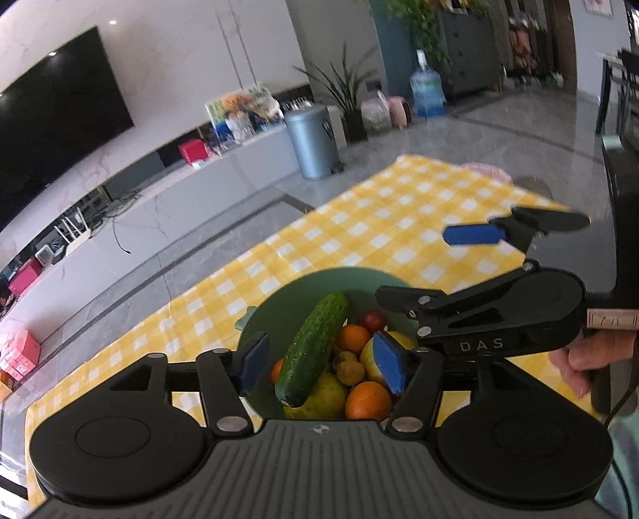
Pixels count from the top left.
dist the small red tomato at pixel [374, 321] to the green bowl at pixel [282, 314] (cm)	10.4
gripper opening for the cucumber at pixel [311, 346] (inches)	1.4
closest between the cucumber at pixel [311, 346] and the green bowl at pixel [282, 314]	cucumber
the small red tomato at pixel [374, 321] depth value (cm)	32.3
